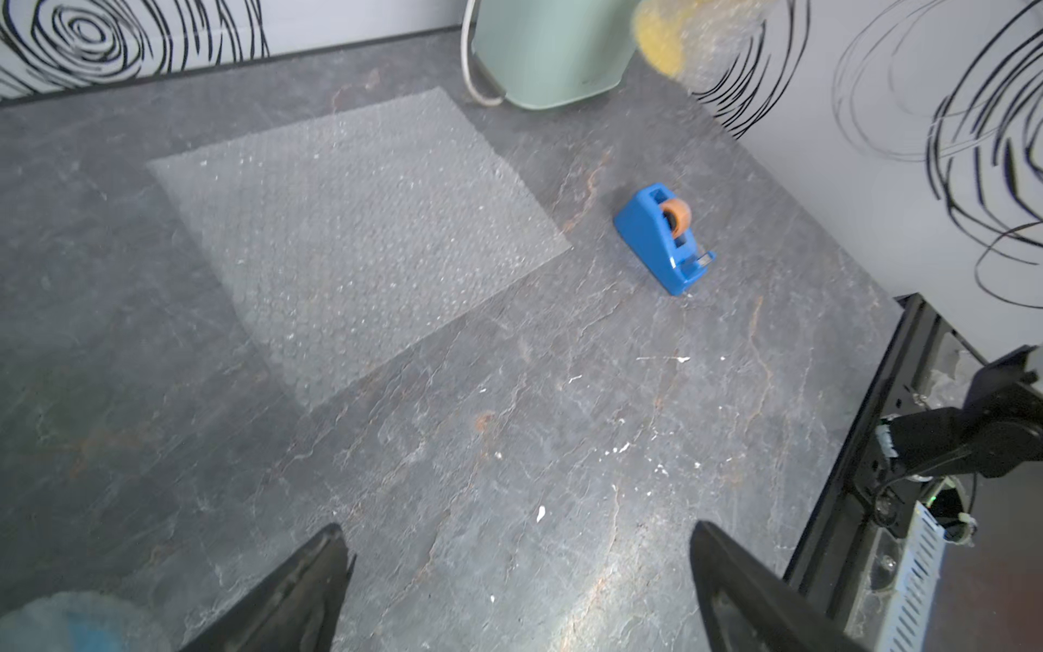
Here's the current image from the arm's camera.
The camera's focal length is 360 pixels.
Q1. need width of the bubble wrap sheet at [364, 220]
Use centimeters.
A1. 30.1

Q2. Range to the bubble wrap sheet at [364, 220], in centimeters?
A2. 35.0

